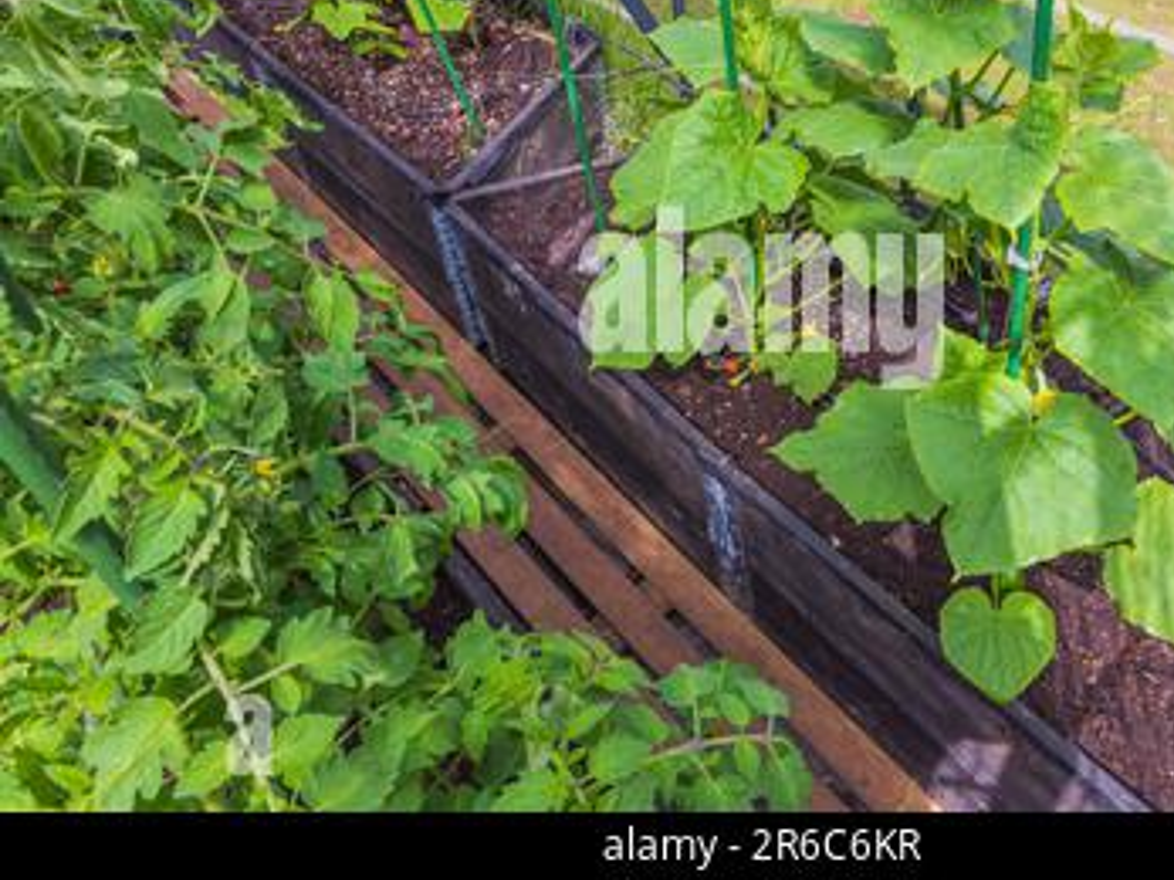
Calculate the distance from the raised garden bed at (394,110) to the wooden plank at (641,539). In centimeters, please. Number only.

88.5

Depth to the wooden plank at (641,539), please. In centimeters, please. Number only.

186.9

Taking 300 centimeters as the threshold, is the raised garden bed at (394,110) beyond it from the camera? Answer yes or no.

no

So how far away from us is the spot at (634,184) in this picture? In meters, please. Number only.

1.670

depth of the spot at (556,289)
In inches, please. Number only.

76.4

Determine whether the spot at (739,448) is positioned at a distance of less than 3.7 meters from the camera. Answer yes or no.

yes

